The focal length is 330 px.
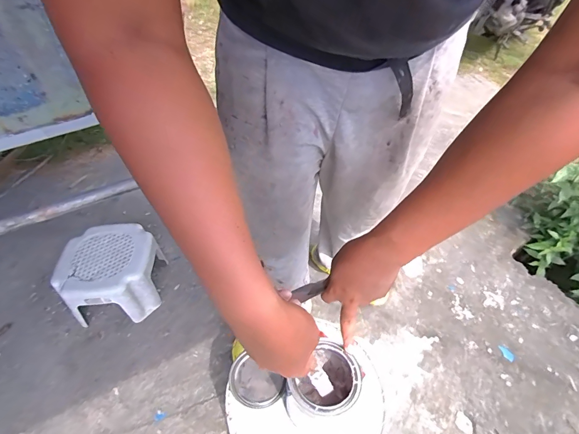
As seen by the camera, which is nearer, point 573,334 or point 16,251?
point 573,334

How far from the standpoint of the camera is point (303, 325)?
0.32 metres

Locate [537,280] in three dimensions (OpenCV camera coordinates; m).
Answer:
(0.868, 0.222, 1.181)

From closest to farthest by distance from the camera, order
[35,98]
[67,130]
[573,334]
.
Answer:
[35,98]
[67,130]
[573,334]

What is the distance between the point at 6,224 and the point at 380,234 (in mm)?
804

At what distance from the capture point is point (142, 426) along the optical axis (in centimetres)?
82.4

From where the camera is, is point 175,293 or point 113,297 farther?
point 175,293

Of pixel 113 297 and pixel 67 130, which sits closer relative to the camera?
pixel 67 130

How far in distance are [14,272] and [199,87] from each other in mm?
1307

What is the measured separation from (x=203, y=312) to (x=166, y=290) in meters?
0.16

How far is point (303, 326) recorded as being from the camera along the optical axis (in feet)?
1.05

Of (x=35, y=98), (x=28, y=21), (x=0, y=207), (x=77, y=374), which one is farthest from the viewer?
(x=0, y=207)

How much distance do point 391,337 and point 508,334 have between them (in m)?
0.36

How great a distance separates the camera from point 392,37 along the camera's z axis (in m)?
0.29

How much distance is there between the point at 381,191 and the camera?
65.7 cm

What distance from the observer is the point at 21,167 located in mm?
1558

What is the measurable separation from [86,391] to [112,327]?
7.22 inches

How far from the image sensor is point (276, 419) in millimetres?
528

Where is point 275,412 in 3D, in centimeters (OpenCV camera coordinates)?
(-2.2, 31.4, 53.5)

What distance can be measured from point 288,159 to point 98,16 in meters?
0.34

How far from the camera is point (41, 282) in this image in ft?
3.67

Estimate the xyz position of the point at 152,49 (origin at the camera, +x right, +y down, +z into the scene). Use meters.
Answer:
(-0.097, -0.118, 0.233)

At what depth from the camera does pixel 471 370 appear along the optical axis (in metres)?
0.95
